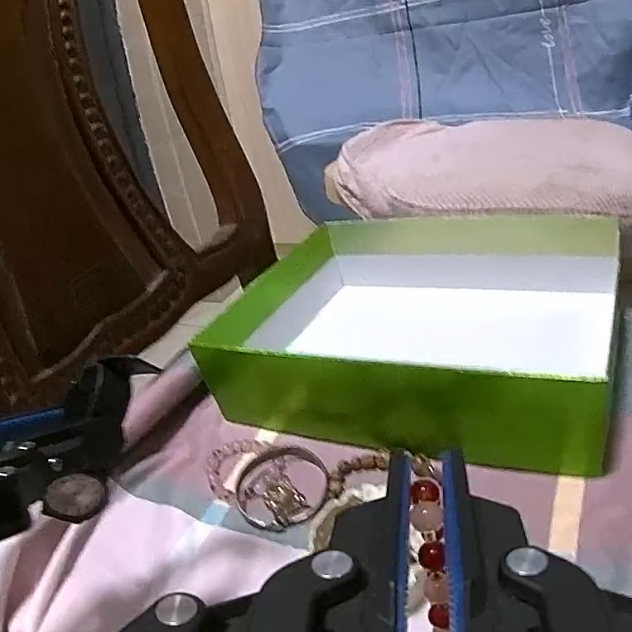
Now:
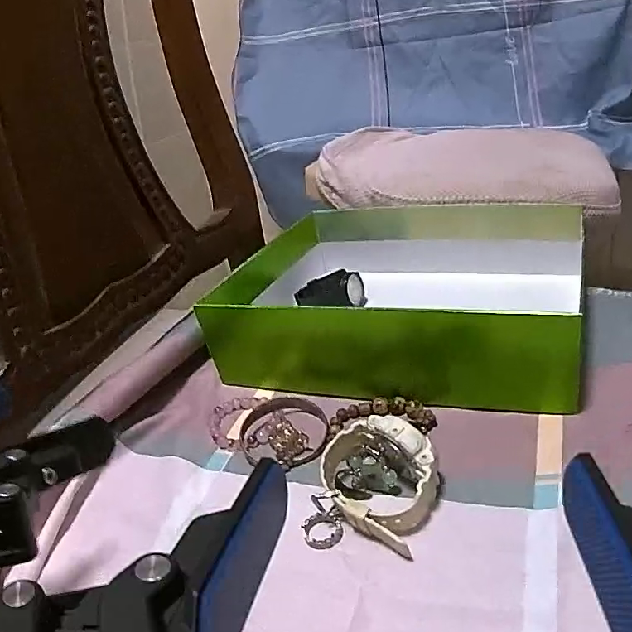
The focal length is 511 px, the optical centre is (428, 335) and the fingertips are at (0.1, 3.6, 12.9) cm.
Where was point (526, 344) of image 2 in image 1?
[542, 399]
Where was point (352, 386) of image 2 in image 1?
[358, 432]
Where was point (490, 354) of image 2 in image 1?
[506, 405]
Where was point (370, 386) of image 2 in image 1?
[376, 434]
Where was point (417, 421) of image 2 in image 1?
[423, 480]
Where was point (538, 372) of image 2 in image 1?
[559, 426]
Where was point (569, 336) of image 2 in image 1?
[591, 393]
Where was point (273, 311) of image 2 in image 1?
[268, 357]
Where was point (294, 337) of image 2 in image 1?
[297, 377]
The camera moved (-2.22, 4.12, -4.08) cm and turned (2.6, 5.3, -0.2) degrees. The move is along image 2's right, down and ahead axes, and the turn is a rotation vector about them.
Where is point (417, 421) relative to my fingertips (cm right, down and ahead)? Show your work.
Match in image 1: (423, 480)
Lens distortion: small
With the camera's turn undone = (423, 480) rotated by (-2.6, -5.3, 0.2) degrees = (375, 506)
Disparity in y = 506 - 421 = 85 px
Pixels from centre = 506 - 335 = 171 px
Depth = (focal length * move down - pixels from centre * move ahead) / disparity = (511 * 4.12 - 171 * (-4.08)) / 85 = (2105.32 - (-697.68)) / 85 = 2803 / 85 = 33.0 cm
Right of the camera = (x - centre x) * depth / focal length = (417 - 428) * 33.0 / 511 = -0.7 cm
Down from the camera = (y - centre y) * depth / focal length = (421 - 335) * 33.0 / 511 = 5.6 cm
From the fingertips = (right, down, depth) - fingertips = (-0.7, 5.6, 33.0) - (0.1, 3.6, 12.9) = (-0.8, 2.0, 20.1) cm
Between the fingers? no
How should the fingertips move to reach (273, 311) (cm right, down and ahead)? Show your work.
Match in image 1: (268, 357)
Lens distortion: small
With the camera's turn undone = (268, 357) rotated by (-2.6, -5.3, 0.2) degrees = (214, 381)
Disparity in y = 381 - 311 = 70 px
Pixels from centre = 381 - 335 = 46 px
Depth = (focal length * move down - pixels from centre * move ahead) / disparity = (511 * 4.12 - 46 * (-4.08)) / 70 = (2105.32 - (-187.68)) / 70 = 2293 / 70 = 32.8 cm
Right of the camera ≈ -10.3 cm
Down from the camera ≈ -1.6 cm
From the fingertips = (right, down, depth) - fingertips = (-10.3, -1.6, 32.8) - (0.1, 3.6, 12.9) = (-10.4, -5.2, 19.9) cm
Between the fingers? no
